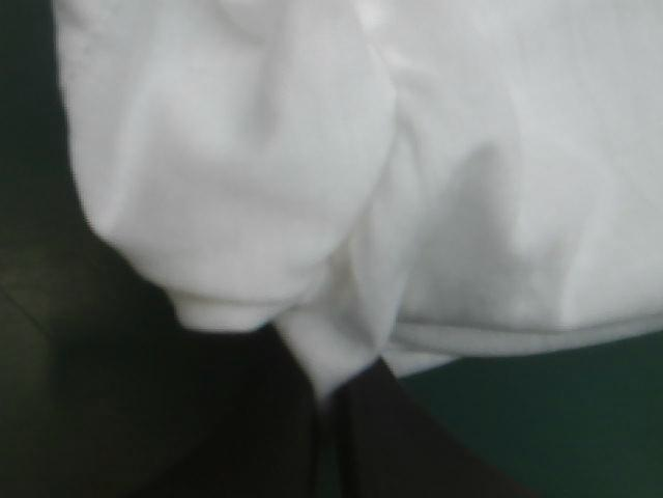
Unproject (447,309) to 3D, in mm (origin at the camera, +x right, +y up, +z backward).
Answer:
(26, -18, -109)

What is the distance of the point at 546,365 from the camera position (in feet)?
0.41

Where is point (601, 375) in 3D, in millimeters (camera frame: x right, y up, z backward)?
(67, -37, -127)

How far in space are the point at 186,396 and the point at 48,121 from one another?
6.2 cm

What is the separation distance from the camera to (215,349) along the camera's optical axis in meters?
0.11

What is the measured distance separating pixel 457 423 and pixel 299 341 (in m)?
0.05

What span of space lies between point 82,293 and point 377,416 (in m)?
0.07

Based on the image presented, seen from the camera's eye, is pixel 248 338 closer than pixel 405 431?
No

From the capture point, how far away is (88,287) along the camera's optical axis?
10.5 centimetres

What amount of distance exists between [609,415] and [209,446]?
0.10 m

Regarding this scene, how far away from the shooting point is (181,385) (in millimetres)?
110

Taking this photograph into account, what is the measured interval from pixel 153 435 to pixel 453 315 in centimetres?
6.9

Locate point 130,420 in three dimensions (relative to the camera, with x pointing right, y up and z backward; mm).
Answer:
(-42, -42, -110)

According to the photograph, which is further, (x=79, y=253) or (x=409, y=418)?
(x=79, y=253)

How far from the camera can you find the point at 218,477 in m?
0.06

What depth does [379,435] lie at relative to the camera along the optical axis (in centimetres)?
7.3

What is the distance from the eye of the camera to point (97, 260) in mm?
105

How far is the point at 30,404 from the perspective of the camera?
0.347 ft

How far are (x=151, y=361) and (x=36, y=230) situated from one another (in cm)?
3.5

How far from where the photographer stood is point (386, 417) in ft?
0.26
